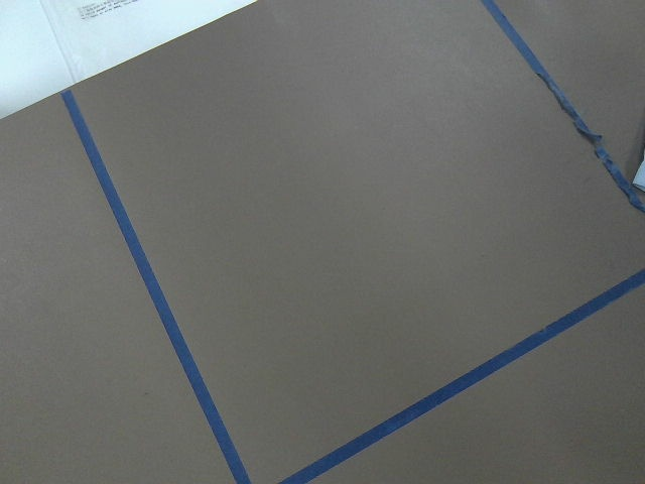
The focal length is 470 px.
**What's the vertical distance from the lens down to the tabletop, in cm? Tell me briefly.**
The camera is at 39.2 centimeters.

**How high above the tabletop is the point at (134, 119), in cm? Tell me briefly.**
It's 0.0 centimeters up.

